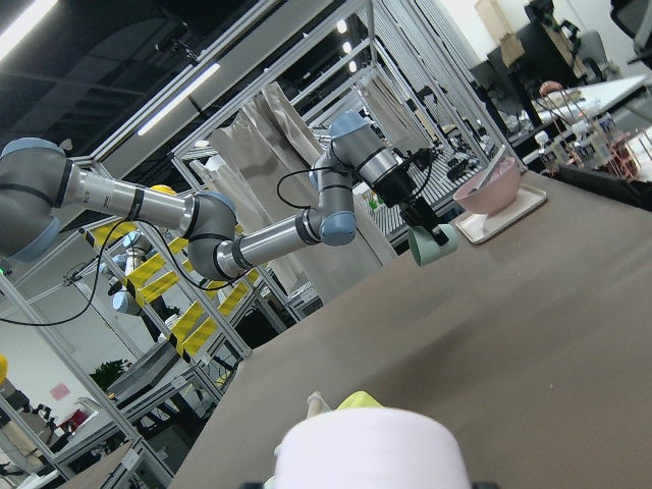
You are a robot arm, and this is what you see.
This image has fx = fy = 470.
Say the depth of the surface at column 443, row 273. A rough figure will do. Tell me briefly.
Estimated at 121 cm.
How far is the surface at column 541, row 321 from me, looking through this camera? A rough figure will do. Tell me briefly.
74 cm or so.
How far is it from the surface at column 289, row 399 over to the surface at column 443, row 273? A rough figure will do. Tell me briefly.
50 cm
